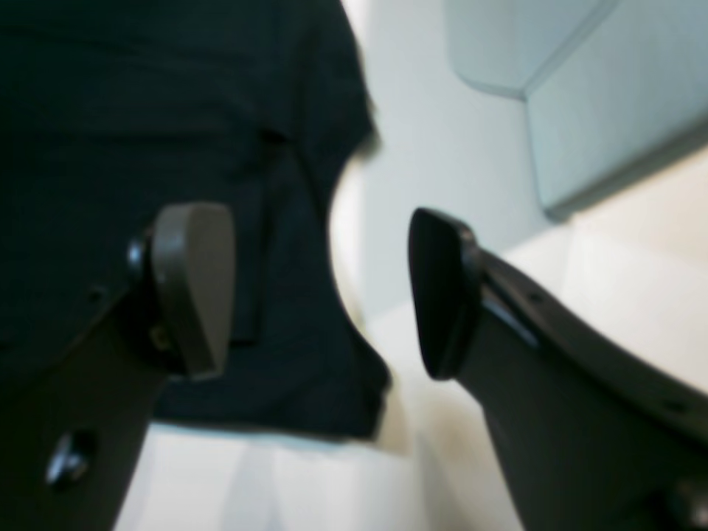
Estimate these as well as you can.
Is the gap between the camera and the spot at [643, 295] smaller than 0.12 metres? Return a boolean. false
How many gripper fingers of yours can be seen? Two of your gripper fingers can be seen.
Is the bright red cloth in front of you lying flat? The cloth lying in front of you is dark, nearly black, rather than bright red.
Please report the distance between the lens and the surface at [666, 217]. That's 0.316 metres.
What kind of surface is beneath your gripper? A smooth, white surface.
